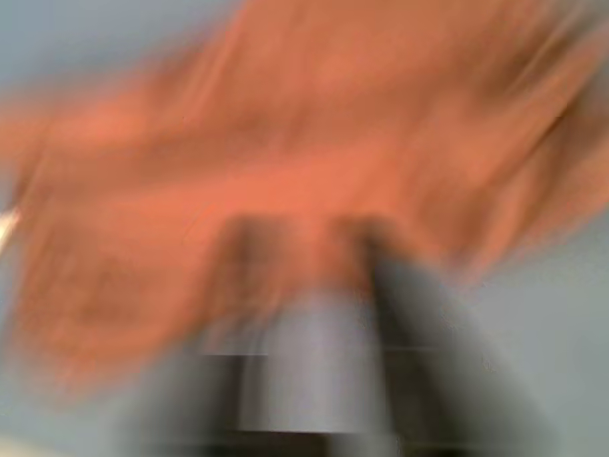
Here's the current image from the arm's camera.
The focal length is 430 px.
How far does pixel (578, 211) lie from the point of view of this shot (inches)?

around 10 inches

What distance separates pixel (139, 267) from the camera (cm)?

around 33 centimeters

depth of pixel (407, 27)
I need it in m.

around 0.28 meters

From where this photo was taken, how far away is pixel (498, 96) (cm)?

around 28 centimeters

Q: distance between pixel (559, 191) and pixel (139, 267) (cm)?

around 29 centimeters

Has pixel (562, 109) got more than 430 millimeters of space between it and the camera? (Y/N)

N

